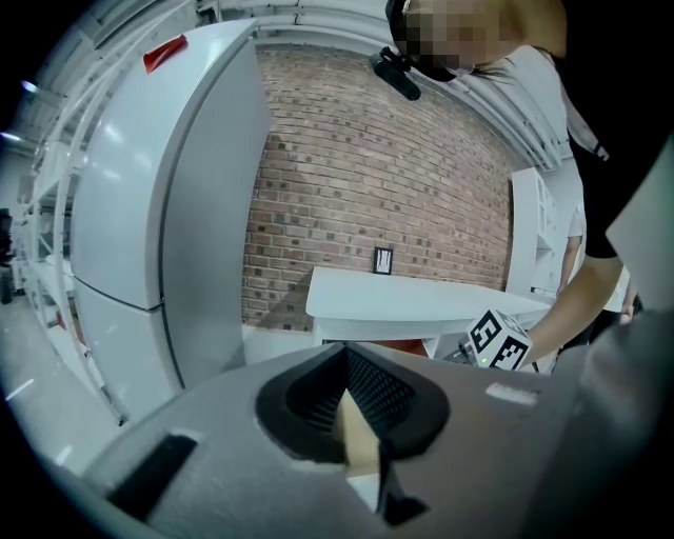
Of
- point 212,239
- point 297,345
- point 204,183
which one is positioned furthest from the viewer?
point 297,345

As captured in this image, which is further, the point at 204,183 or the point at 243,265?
the point at 243,265

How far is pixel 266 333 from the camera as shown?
0.826 meters

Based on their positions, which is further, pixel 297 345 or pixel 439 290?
pixel 297 345

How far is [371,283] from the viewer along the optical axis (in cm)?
58.0

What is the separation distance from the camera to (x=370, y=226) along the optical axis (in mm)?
877

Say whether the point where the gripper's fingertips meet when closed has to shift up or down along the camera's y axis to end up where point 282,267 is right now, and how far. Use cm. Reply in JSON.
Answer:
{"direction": "up", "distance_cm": 4.1}

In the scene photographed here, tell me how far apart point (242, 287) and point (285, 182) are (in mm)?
620

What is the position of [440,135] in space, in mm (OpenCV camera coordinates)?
(758, -1002, 892)

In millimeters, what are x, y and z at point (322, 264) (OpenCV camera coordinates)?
(-102, -5, 854)

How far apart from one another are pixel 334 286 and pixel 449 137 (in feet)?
4.794

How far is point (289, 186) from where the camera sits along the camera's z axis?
2.540 feet

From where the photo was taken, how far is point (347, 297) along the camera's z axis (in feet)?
1.193

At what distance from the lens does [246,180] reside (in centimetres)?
59.3

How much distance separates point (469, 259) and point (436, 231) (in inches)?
16.22

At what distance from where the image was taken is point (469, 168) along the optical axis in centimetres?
96.6

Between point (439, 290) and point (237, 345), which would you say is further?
point (237, 345)

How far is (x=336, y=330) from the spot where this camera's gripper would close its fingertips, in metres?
0.224

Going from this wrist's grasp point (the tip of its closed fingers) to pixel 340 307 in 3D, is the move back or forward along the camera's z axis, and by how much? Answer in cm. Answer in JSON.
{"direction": "forward", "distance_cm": 17.7}

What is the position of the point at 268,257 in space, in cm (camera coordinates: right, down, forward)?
(-39.1, -4.4, 79.8)

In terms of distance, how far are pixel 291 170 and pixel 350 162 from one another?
333 millimetres

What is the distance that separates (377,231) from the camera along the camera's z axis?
0.887 meters

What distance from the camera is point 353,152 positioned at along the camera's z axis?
2.650ft

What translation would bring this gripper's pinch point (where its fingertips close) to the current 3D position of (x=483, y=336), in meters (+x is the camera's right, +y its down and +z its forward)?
(0.199, 0.050, 0.064)

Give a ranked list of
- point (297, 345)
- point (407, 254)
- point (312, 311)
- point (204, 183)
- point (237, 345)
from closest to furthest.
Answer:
point (312, 311), point (204, 183), point (237, 345), point (297, 345), point (407, 254)

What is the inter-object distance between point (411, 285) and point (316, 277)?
41.2 centimetres

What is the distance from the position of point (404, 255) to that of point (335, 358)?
0.938m
